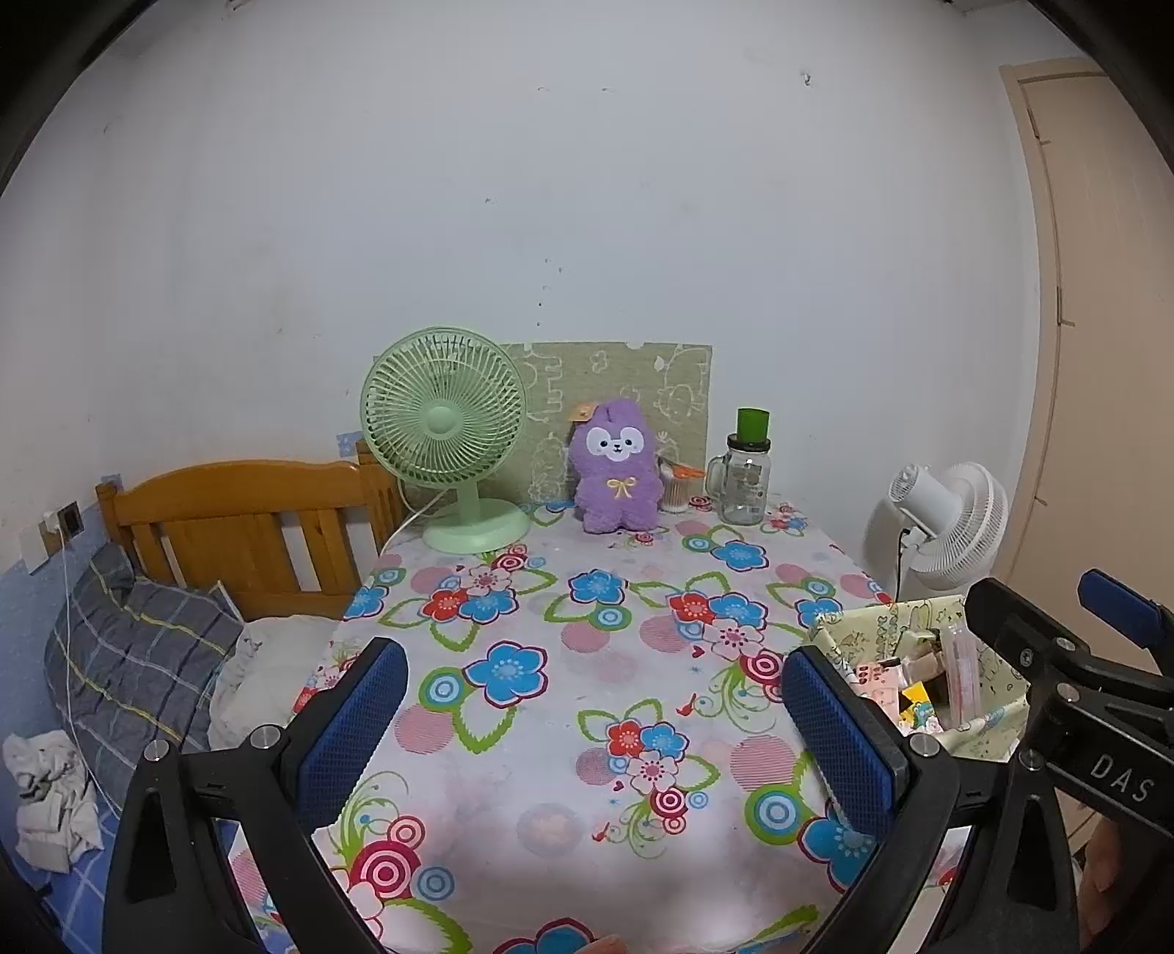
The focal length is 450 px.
With fingers that open to 300 millimeters, is the purple plush toy too wide for the gripper to close around it? Format: JSON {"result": false}
In the picture, is the green desk fan at (442, 412) further left or further right than the white floor fan at (952, 541)? Format: JSON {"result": "left"}
Relative to the purple plush toy, is the white floor fan at (952, 541) on the left or the right in the image? Format: JSON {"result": "right"}
